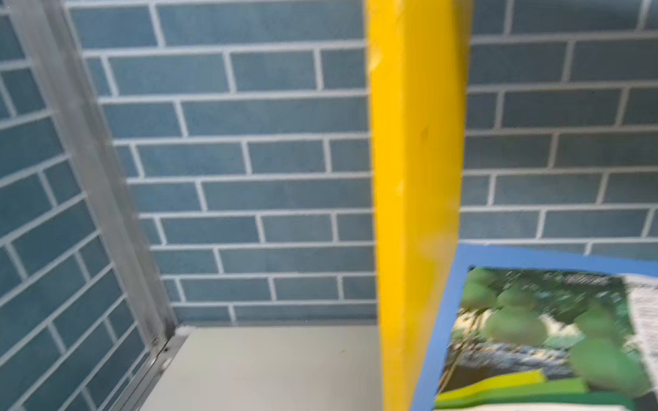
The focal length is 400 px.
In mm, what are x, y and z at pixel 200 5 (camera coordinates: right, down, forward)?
(-117, -174, 438)

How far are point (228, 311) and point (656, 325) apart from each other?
499 mm

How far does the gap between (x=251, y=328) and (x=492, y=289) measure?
1.116 ft

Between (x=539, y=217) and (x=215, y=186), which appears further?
(x=215, y=186)

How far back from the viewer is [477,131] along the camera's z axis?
42.2 cm

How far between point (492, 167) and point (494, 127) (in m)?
0.041

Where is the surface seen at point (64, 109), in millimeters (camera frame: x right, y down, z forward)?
(-260, -85, 470)

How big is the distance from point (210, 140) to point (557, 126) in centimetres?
37.6

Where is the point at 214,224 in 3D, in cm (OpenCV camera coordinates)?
(-13.7, 2.6, 52.6)

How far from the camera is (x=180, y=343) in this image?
0.543 metres

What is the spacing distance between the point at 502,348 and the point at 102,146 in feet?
1.519

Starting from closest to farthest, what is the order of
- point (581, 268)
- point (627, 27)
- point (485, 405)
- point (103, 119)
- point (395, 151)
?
point (395, 151) → point (485, 405) → point (581, 268) → point (627, 27) → point (103, 119)

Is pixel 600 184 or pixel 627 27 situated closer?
pixel 627 27

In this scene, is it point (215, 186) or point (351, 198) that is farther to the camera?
point (215, 186)

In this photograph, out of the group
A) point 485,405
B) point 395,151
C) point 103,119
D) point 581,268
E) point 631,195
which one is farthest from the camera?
point 103,119

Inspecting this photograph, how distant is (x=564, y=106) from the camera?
39.4cm

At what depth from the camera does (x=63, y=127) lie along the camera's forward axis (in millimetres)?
473

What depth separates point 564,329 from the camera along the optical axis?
22.9cm

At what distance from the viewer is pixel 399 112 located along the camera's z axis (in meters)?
0.136

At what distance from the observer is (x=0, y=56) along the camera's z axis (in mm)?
426

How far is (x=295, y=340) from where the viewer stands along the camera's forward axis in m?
0.487

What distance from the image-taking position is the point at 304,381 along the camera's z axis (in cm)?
42.4

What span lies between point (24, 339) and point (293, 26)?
14.84 inches
